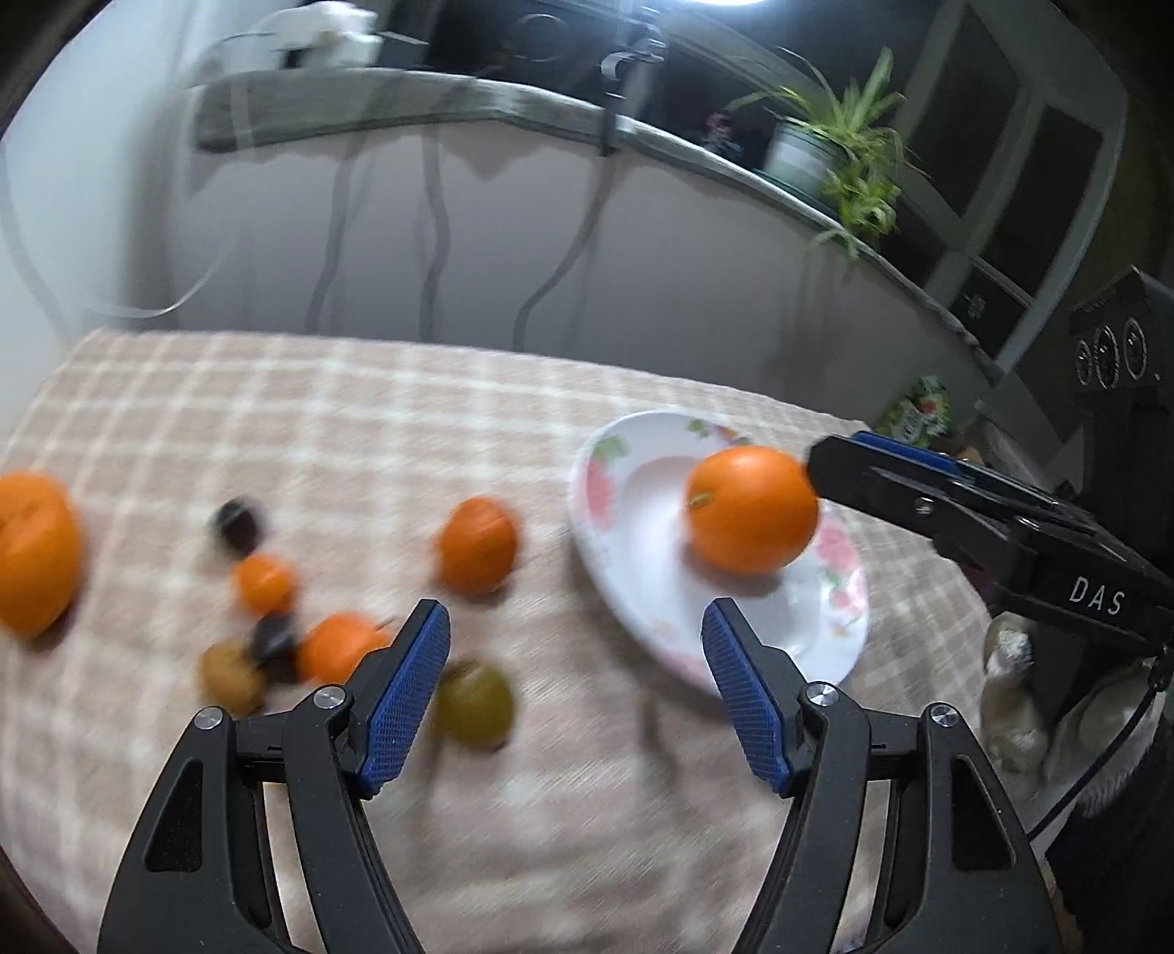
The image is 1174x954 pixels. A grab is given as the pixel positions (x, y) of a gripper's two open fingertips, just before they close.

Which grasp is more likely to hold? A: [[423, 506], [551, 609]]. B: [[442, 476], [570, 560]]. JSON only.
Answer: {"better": "A", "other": "slips"}

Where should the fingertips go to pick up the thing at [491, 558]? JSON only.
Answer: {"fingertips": [[410, 546], [538, 580]]}

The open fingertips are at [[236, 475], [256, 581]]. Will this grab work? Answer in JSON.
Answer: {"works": false, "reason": "blocked"}

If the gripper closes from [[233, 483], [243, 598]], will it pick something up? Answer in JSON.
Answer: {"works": false, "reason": "blocked"}

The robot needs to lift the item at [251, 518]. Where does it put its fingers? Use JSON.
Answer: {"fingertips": [[200, 555], [282, 513]]}

